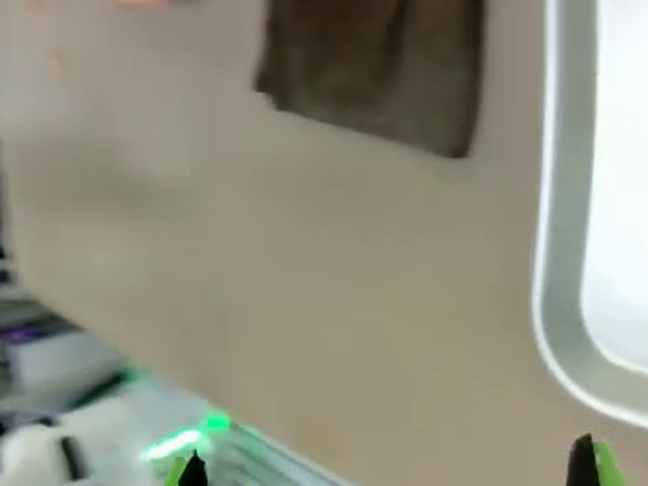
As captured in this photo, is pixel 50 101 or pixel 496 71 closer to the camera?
pixel 496 71

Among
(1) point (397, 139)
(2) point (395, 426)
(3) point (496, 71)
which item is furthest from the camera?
(2) point (395, 426)

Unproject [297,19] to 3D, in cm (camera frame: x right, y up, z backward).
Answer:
(-1.4, 13.8, -39.4)

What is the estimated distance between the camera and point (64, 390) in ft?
6.838

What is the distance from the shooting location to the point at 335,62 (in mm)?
381

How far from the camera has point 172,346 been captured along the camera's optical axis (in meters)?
0.581

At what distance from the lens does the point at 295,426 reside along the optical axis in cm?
48.2

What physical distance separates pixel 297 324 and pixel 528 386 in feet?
0.581

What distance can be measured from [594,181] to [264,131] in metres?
0.229

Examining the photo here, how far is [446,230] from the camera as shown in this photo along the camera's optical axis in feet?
1.188

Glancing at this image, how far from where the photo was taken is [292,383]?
476 millimetres

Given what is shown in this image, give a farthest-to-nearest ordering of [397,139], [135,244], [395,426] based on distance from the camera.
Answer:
[135,244]
[395,426]
[397,139]

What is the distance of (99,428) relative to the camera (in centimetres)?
75.2

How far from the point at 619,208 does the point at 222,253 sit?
303 mm

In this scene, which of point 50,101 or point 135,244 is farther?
point 50,101

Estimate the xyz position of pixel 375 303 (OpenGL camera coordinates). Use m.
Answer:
(0.032, -0.037, -0.407)

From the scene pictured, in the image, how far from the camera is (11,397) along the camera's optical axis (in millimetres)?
2092

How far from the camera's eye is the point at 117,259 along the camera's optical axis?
62.2 cm

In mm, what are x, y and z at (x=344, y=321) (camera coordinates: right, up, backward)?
(14, -50, -428)

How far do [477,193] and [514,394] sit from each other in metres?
0.110

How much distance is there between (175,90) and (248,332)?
19.9 cm

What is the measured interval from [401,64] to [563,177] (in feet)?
0.368

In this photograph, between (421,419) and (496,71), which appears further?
(421,419)
